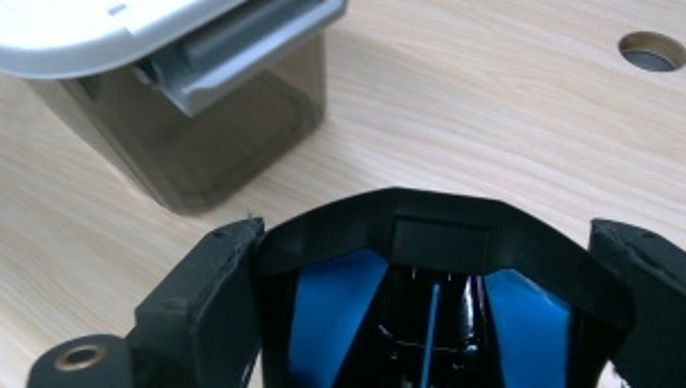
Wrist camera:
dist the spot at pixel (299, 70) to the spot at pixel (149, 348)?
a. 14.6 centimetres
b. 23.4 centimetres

b.

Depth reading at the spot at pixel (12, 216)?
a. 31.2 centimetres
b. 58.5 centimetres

a.

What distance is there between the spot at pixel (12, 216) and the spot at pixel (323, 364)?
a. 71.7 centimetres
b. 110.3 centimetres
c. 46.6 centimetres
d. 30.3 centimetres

d.

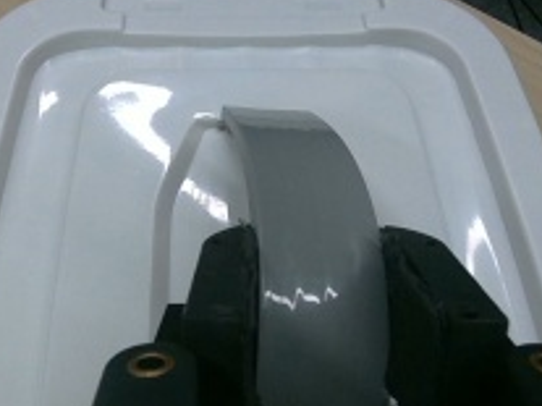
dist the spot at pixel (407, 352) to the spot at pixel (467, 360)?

1.3 centimetres

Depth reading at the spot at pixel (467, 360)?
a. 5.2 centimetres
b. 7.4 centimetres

b.

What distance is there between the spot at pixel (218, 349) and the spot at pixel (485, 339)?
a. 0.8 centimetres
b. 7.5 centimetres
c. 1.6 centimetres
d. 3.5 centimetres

d.

